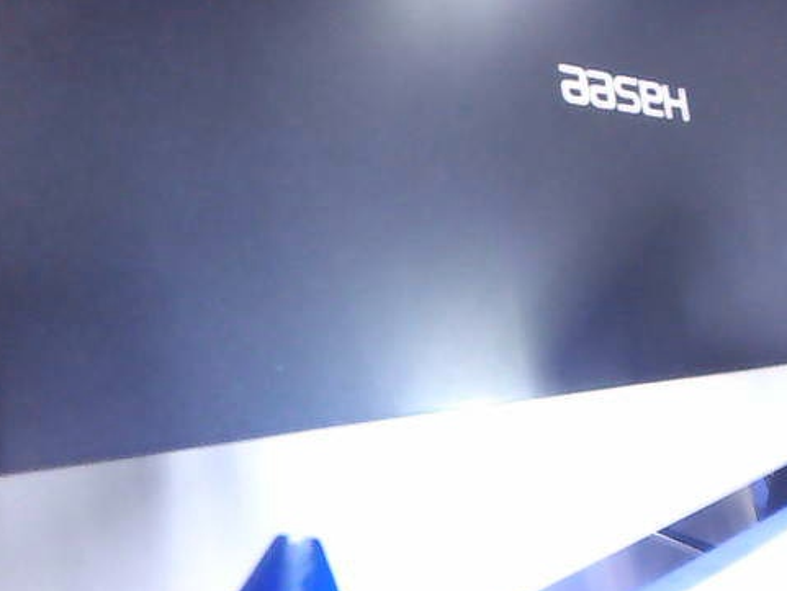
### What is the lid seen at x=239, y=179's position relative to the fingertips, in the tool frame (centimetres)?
1.3 left; 2.8 up; 5.2 forward

